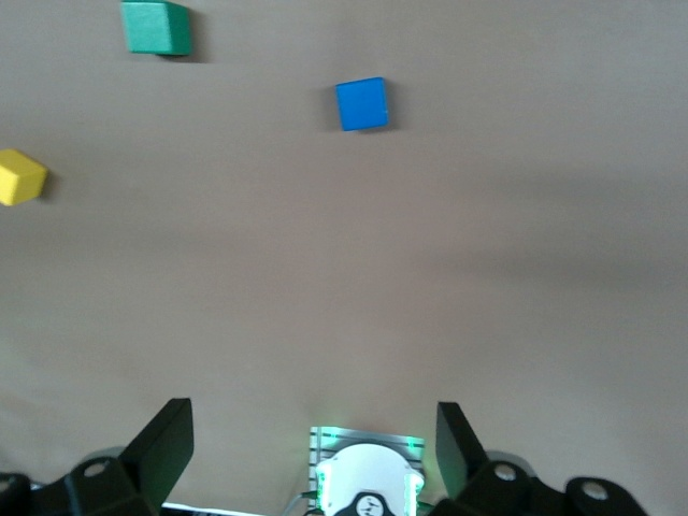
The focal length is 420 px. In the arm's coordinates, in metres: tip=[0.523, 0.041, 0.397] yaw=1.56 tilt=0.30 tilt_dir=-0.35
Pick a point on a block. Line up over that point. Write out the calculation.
Block: at (156, 24)
Spot straight below the gripper: (366, 184)
Offset right in the image ≈ -0.219 m
Offset up in the image ≈ 0.178 m
Image right, in the arm's axes = (cos(yaw), sin(yaw)) = (cos(1.56), sin(1.56)) = (0.011, 1.000)
Image up, in the arm's axes = (-sin(yaw), cos(yaw)) = (-1.000, 0.011)
Move = offset right × image right + offset up × image up = -0.219 × (0.011, 1.000) + 0.178 × (-1.000, 0.011) = (-0.180, -0.217) m
Target = tip + move = (0.523, 0.041) + (-0.180, -0.217) = (0.343, -0.176) m
Distance to move = √((-0.180)² + (-0.217)²) = 0.282 m
Lined up before moving (within 0.02 m)? 0.282 ≥ 0.02, so no
